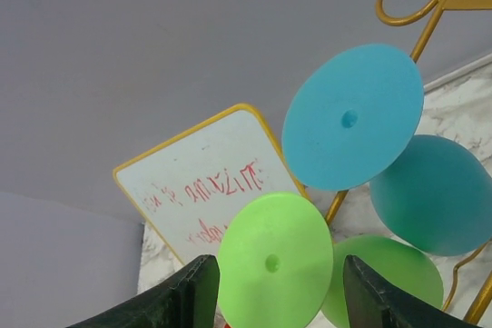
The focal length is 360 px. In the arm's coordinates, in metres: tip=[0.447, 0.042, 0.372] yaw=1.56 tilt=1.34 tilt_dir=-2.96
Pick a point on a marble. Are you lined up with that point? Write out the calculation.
Marble: at (491, 109)
Spot straight below the gripper: (306, 272)
Gap right in the picture ≈ 0.063 m
Gap up in the picture ≈ 0.268 m
Picture right, in the arm's axes = (cos(yaw), sin(yaw)) = (cos(1.56), sin(1.56)) = (0.011, 1.000)
Picture up, in the arm's axes = (-sin(yaw), cos(yaw)) = (-1.000, 0.011)
Move = gap right × picture right + gap up × picture up = 0.063 × (0.011, 1.000) + 0.268 × (-1.000, 0.011) = (-0.267, 0.066) m
Goal = tip + move = (0.447, 0.042) + (-0.267, 0.066) = (0.180, 0.108) m
Distance to move = √((-0.267)² + 0.066²) = 0.275 m
Lined up (within 0.02 m)? 0.275 ≥ 0.02, so no
